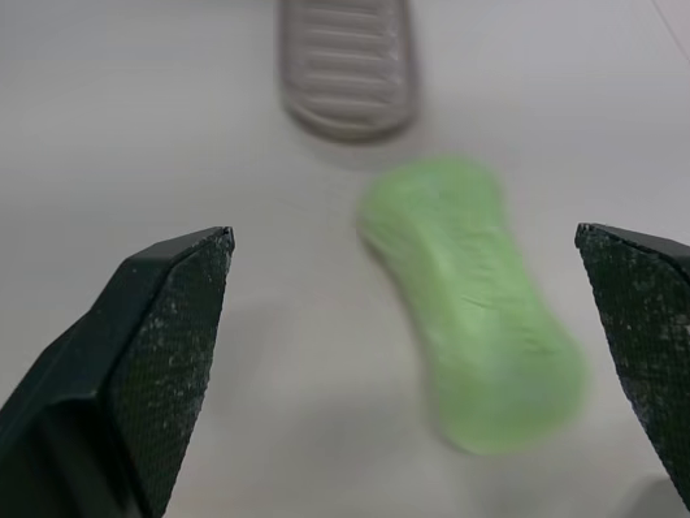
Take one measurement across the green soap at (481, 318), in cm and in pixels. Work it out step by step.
True size ≈ 9.6 cm
Edges: (416, 162), (533, 441)
Size in the image = √((533 - 416)² + (441 - 162)²) = 303 px
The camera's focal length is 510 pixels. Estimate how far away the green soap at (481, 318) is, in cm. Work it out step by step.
Distance from the camera = focal length × true size / size in the image = 510 × 9.6 / 303 = 16.2 cm
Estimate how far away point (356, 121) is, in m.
0.200
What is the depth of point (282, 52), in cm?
21.3
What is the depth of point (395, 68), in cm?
21.5
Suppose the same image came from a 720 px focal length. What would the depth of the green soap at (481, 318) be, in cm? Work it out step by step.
Distance from the camera = focal length × true size / size in the image = 720 × 9.6 / 303 = 22.8 cm
